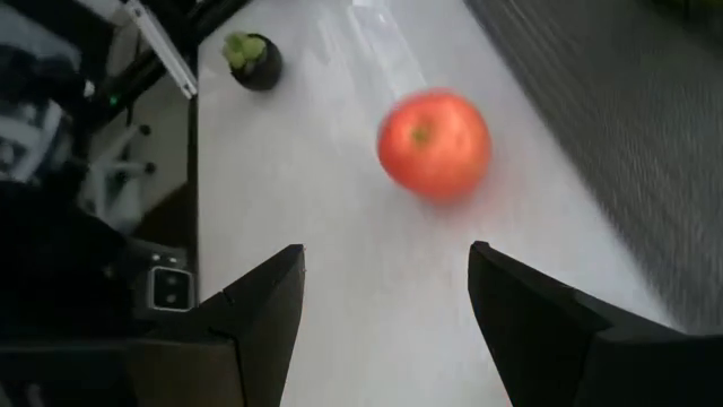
Give me the range from the camera to the spot at pixel (83, 112). Tell me briefly.
=> Somewhere near 693 mm.
Between the spot at pixel (144, 362) and the spot at pixel (83, 112), what's the distance? Tell me briefly.
=> Around 850 mm.
Distance between the spot at pixel (717, 304) and the spot at pixel (427, 139) please
Tell me briefly.
=> Somewhere around 167 mm.
Which of the spot at pixel (384, 25) and the spot at pixel (427, 139) is at the front, depth-wise? Tell me briefly.
=> The spot at pixel (427, 139) sits closer.
